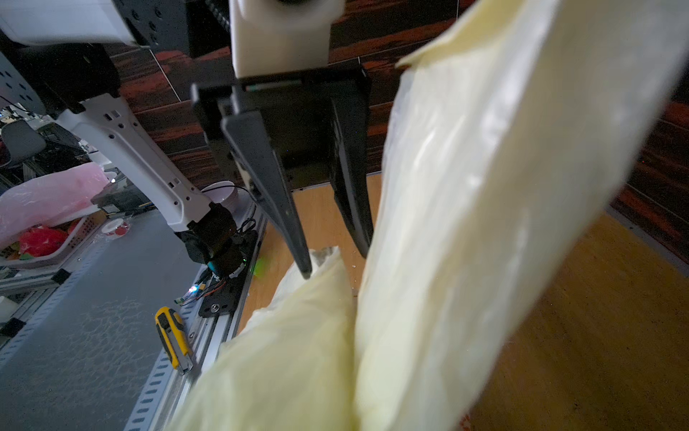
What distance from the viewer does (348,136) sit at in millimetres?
129

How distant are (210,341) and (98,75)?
0.395 metres

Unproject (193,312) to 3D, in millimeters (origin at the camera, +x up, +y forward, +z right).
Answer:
(-180, 463, -304)

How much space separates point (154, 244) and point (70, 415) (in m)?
0.351

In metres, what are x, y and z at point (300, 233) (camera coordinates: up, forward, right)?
(-0.009, 0.114, -0.024)

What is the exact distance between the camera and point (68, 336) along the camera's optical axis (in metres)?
0.482

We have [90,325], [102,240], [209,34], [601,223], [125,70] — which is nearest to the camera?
[209,34]

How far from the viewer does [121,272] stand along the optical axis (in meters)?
0.585

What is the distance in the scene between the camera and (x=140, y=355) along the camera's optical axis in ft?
1.388

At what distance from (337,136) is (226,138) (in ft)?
0.183

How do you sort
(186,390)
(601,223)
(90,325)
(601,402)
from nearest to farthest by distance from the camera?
(601,402) < (186,390) < (601,223) < (90,325)

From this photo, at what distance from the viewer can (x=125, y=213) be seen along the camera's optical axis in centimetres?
77.4

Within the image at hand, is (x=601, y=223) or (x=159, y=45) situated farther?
(x=601, y=223)

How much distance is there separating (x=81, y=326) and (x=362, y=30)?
835mm

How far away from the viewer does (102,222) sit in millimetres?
772

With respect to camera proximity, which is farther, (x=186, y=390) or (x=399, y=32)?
(x=399, y=32)

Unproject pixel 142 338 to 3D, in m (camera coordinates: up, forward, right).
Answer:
(-0.219, 0.447, -0.389)

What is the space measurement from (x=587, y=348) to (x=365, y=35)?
2.136 ft

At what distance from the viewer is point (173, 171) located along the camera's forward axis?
38.1 cm

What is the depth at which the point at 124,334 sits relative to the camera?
18.07 inches

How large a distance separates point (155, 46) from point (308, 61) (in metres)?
0.132

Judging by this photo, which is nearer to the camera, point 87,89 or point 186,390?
point 87,89

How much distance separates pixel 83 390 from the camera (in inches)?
15.72
